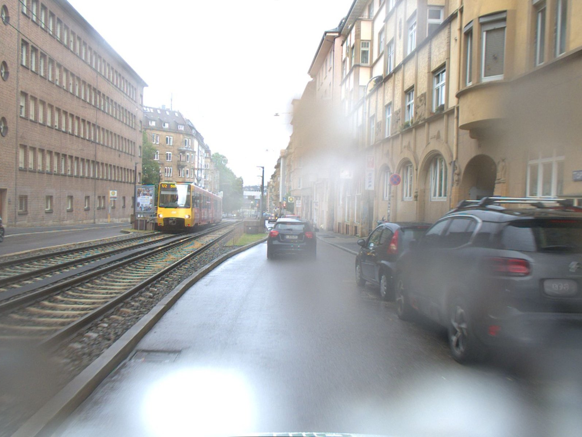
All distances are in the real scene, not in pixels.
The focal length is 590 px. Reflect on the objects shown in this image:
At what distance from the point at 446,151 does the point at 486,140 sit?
327cm

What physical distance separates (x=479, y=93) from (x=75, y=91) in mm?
41883

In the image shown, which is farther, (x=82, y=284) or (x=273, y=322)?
(x=82, y=284)

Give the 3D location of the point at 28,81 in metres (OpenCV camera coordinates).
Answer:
(-18.09, -9.03, 39.95)

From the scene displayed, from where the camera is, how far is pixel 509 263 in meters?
5.96

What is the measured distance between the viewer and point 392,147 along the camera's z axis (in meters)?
30.6

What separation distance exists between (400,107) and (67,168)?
3112 cm

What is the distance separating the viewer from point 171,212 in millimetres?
42111

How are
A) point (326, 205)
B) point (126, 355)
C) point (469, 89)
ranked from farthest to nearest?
point (326, 205), point (469, 89), point (126, 355)

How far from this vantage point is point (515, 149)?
16102 millimetres

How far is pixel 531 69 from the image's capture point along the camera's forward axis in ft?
50.1

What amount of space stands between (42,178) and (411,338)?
40764 mm

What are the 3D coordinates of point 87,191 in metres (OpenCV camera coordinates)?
(-19.09, -2.38, 54.68)

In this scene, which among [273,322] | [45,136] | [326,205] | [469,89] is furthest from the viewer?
[326,205]

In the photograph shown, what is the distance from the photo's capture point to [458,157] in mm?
20568

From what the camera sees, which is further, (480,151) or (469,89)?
(480,151)

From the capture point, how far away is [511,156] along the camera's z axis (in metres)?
16.4

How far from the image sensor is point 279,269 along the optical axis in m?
16.8

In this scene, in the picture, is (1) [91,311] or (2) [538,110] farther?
(2) [538,110]

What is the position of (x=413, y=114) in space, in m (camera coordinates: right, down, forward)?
(5.73, -4.66, 27.68)

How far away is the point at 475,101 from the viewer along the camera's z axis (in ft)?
55.7

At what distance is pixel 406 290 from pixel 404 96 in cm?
2086

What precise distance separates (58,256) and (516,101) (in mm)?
14945
